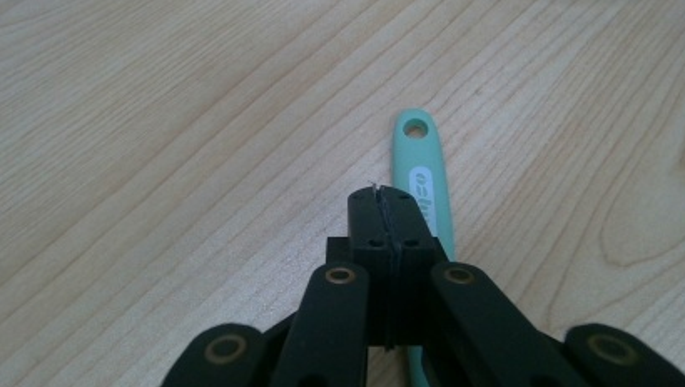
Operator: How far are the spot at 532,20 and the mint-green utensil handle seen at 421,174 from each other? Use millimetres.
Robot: around 80 mm
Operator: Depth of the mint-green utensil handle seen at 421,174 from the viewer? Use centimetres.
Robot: around 11.4 cm
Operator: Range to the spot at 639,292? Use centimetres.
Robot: around 10.6 cm
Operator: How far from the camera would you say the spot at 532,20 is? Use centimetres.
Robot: around 13.8 cm
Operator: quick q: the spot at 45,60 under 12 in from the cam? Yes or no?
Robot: yes
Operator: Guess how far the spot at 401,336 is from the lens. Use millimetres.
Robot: around 80 mm
